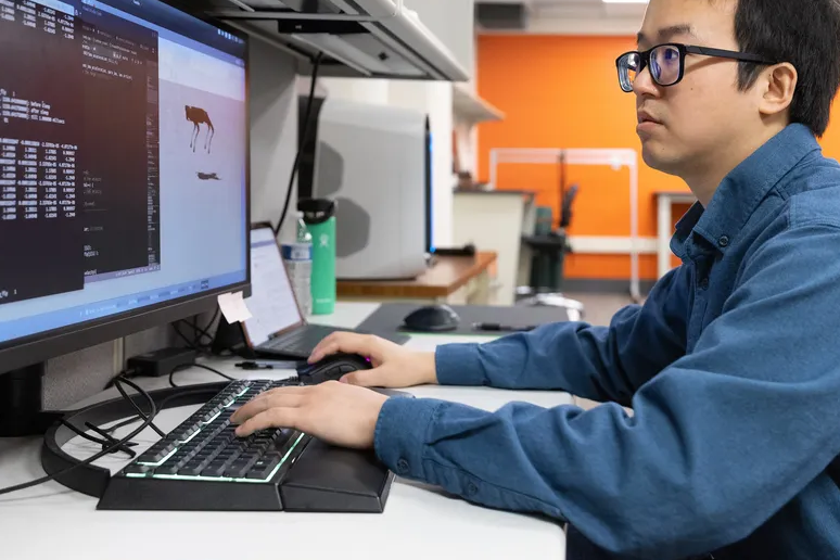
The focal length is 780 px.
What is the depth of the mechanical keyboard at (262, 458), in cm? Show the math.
Endpoints: (109, 478), (390, 480)
Real span ≈ 23.7 cm
Apparent span = √((390 − 109)² + (480 − 478)²) = 281 px
Distance from the camera = focal length × real span ÷ apparent span = 780 × 23.7 ÷ 281 = 65.8 cm
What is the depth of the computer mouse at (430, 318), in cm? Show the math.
Endpoints: (402, 320), (460, 320)
Real span ≈ 10.7 cm
Apparent span = 460 − 402 = 58 px
Distance from the camera = focal length × real span ÷ apparent span = 780 × 10.7 ÷ 58 = 143.9 cm
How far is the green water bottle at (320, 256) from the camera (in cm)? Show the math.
Endpoints: (316, 198), (322, 314)
Real span ≈ 25.0 cm
Apparent span = √((322 − 316)² + (314 − 198)²) = 116 px
Distance from the camera = focal length × real span ÷ apparent span = 780 × 25.0 ÷ 116 = 168.1 cm
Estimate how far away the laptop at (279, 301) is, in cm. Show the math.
Endpoints: (252, 226), (326, 336)
Real span ≈ 22.7 cm
Apparent span = √((326 − 252)² + (336 − 226)²) = 133 px
Distance from the camera = focal length × real span ÷ apparent span = 780 × 22.7 ÷ 133 = 133.1 cm
